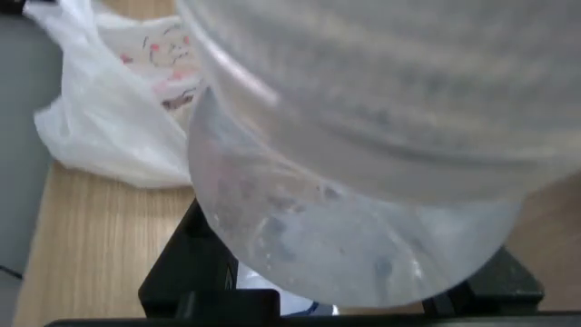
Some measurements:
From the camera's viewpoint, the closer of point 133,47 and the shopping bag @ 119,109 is the shopping bag @ 119,109.
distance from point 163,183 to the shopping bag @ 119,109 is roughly 3.4 inches
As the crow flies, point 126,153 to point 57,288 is 4.8 inches.
